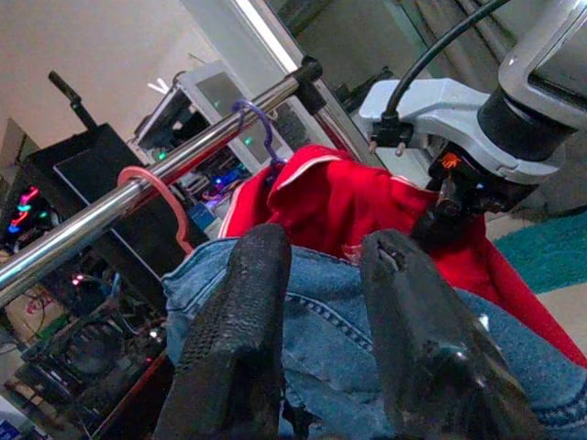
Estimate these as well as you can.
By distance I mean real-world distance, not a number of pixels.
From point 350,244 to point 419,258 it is 11 in.
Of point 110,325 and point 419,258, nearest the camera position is point 419,258.
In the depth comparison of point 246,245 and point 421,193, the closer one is point 246,245.
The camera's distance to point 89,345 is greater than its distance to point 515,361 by 26 in.
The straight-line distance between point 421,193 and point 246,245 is 9 in.
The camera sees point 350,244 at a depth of 14 in.
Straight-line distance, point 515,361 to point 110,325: 35 in.
